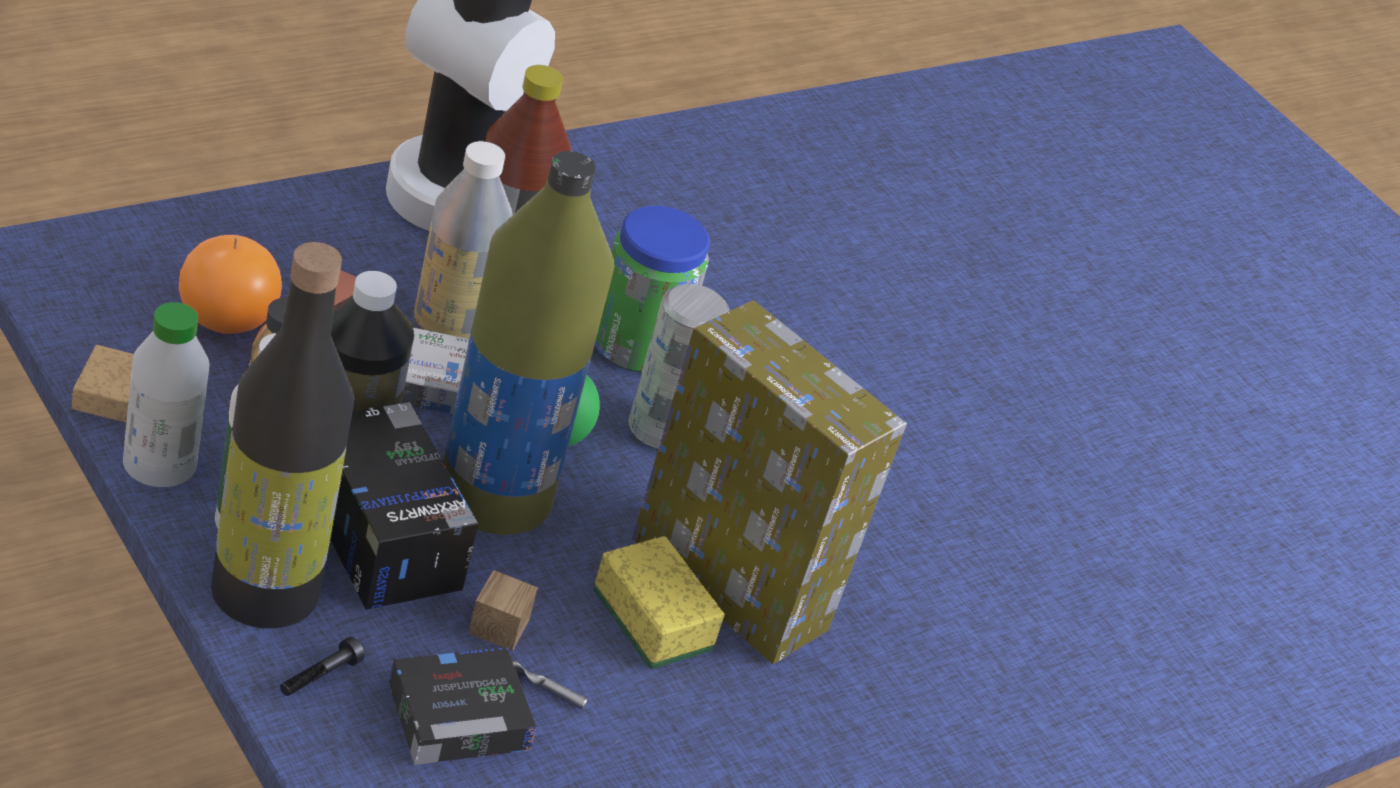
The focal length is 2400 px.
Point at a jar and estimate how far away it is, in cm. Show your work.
Location: (645, 277)
Endpoints: (631, 370), (672, 208)
Apparent span = sqrt((672 - 631)^2 + (370 - 208)^2) = 167 px
True span: about 13.6 cm
Depth = focal length * true span / apparent span = 2400 * 13.6 / 167 = 195.4 cm
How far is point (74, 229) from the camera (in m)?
1.94
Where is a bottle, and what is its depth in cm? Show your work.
Location: (530, 352)
Endpoints: (472, 327), (590, 357)
Apparent span = sqrt((590 - 472)^2 + (357 - 327)^2) = 122 px
True span: about 8.6 cm
Depth = focal length * true span / apparent span = 2400 * 8.6 / 122 = 169.2 cm
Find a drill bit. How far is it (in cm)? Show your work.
Location: (552, 687)
Endpoints: (515, 667), (585, 704)
Apparent span = sqrt((585 - 515)^2 + (704 - 667)^2) = 79 px
True span: about 5.6 cm
Depth = focal length * true span / apparent span = 2400 * 5.6 / 79 = 170.1 cm
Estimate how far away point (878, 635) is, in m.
1.80
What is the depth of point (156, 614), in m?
2.45
